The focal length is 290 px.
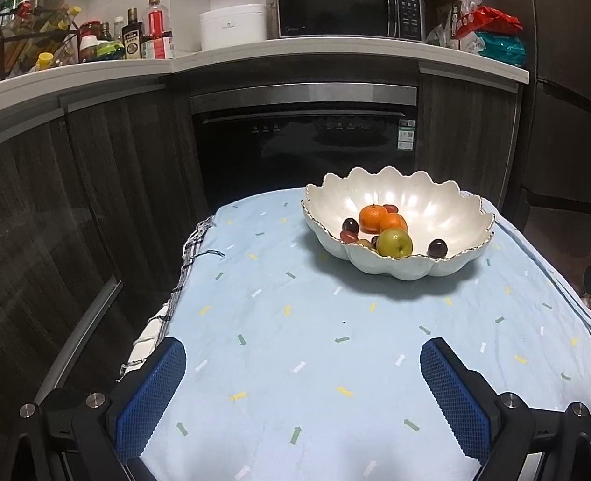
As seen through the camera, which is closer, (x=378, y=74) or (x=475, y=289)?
(x=475, y=289)

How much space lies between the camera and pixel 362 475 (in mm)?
152

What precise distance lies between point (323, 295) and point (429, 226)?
0.776ft

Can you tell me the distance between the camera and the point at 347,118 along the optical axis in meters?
0.661

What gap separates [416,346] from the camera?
25.3cm

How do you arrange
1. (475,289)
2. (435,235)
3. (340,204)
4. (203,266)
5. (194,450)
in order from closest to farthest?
(194,450), (475,289), (203,266), (435,235), (340,204)

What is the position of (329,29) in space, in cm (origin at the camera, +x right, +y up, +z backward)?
(9.7, 63.3, -68.1)

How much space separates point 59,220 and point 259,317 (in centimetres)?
33.8

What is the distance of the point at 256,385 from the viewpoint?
0.754 ft

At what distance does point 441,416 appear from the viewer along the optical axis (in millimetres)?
184

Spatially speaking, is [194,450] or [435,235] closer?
[194,450]

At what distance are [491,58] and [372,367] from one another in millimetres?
803

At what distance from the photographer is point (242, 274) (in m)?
0.368

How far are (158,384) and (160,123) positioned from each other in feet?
2.267

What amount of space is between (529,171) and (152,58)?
110.8 centimetres

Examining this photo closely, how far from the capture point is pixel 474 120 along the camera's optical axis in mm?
614

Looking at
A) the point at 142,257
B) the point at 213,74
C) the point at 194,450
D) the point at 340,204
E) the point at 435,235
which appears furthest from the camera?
the point at 213,74

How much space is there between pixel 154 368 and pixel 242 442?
155mm

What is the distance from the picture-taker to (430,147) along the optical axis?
67.6cm

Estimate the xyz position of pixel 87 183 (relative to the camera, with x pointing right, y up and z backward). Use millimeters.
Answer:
(-349, 101, -380)

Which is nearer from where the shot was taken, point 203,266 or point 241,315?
point 241,315

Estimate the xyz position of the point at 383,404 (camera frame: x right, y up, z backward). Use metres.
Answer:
(0.074, -0.137, -0.205)

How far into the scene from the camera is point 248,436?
7.34 inches
